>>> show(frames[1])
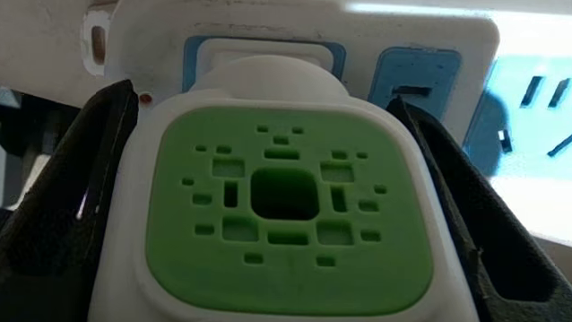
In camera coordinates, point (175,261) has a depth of 7.3 centimetres.
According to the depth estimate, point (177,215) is 7.8 centimetres from the camera.
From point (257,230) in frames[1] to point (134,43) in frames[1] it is 7.9 centimetres.
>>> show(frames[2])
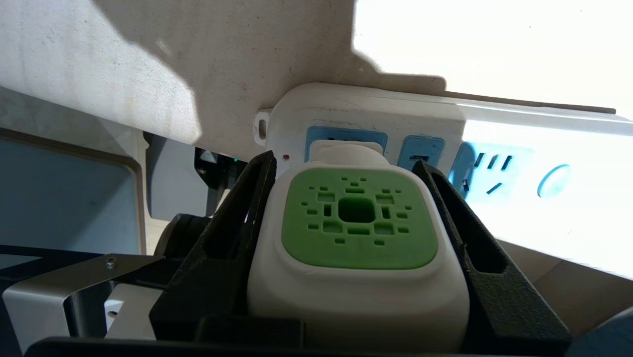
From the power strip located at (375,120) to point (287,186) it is 7.8 centimetres.
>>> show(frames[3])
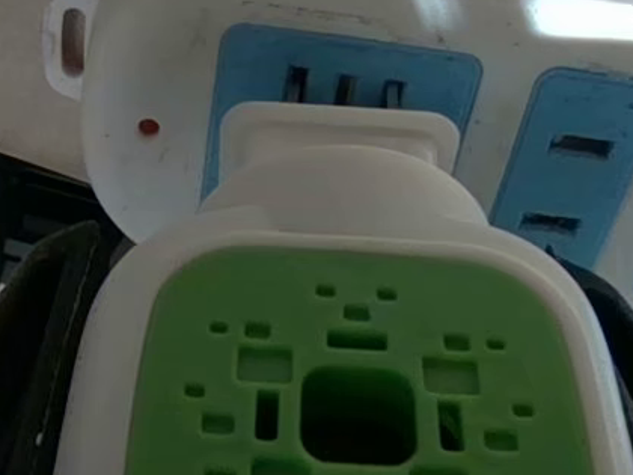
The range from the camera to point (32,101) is 19.2 centimetres.
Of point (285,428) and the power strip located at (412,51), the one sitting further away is the power strip located at (412,51).
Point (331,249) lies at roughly 9.1 centimetres from the camera.
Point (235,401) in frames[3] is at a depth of 7.9 centimetres.
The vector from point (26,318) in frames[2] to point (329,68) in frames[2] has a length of 38.6 centimetres.
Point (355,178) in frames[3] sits 11.2 centimetres from the camera.
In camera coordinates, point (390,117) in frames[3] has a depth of 14.3 centimetres.
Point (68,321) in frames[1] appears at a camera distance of 7.2 centimetres.
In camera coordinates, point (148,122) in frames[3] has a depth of 15.4 centimetres.
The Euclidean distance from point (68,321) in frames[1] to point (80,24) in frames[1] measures 11.8 centimetres.
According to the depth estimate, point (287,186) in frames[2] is 9.1 centimetres from the camera.
